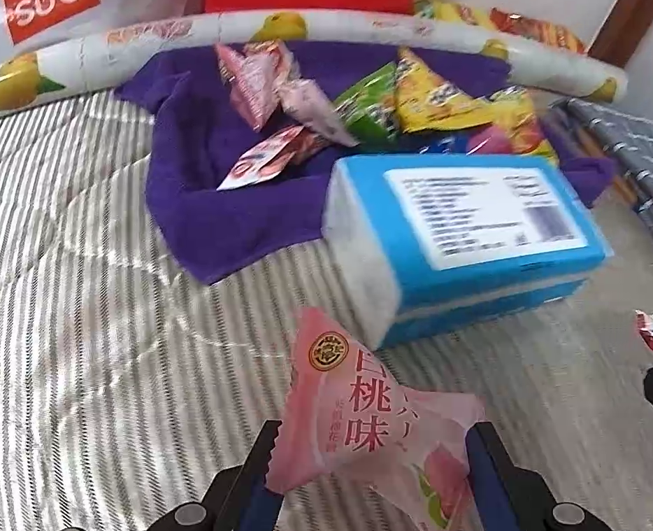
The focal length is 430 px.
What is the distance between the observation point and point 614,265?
305 mm

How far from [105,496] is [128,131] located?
266mm

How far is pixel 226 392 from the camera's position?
19.5 centimetres

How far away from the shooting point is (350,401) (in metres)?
0.108

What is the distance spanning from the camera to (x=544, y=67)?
0.466 metres

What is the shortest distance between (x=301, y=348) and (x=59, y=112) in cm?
35.5

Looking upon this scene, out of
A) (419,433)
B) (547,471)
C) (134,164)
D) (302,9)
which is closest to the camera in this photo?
(419,433)

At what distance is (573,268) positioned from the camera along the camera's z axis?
0.224 metres

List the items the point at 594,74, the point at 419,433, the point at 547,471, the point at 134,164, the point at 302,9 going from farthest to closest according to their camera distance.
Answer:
the point at 594,74 → the point at 302,9 → the point at 134,164 → the point at 547,471 → the point at 419,433

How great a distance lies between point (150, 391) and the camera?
0.624 ft

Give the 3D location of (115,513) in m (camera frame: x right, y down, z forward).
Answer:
(-0.098, 0.104, 0.150)

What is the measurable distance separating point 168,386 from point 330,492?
3.63 inches

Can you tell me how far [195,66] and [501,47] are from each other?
0.339 meters

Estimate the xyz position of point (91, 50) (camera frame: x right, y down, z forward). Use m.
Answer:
(-0.206, -0.190, 0.298)

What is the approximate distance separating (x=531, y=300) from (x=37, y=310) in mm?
295

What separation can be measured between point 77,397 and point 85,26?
1.039ft

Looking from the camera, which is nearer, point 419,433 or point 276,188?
point 419,433

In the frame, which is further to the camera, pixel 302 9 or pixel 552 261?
pixel 302 9

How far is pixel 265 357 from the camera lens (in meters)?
0.210

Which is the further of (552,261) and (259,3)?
(259,3)

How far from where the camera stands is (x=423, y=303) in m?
0.191

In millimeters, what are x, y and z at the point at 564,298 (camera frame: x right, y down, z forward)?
(166, 20, 267)

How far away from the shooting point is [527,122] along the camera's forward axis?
0.302 meters
